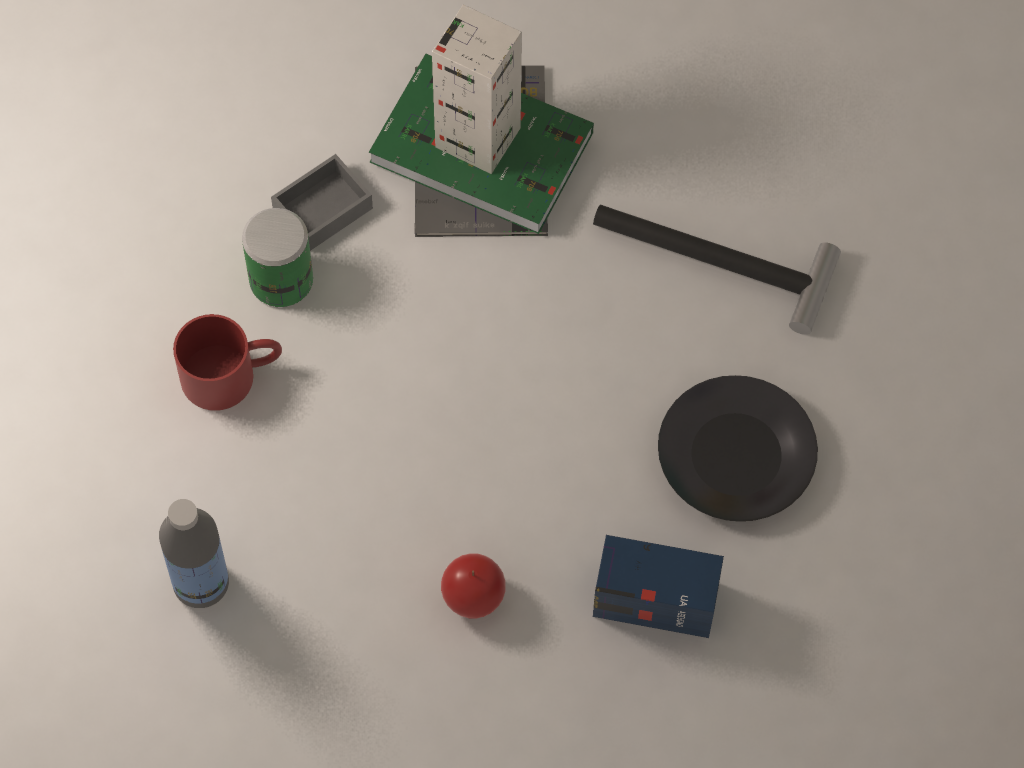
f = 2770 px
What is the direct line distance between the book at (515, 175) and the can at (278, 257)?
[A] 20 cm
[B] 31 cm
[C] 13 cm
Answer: [B] 31 cm
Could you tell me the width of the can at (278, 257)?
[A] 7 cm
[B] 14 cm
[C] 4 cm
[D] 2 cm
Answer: [A] 7 cm
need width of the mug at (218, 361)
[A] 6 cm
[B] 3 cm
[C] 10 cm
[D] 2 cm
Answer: [C] 10 cm
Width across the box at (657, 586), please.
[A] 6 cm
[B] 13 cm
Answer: [B] 13 cm
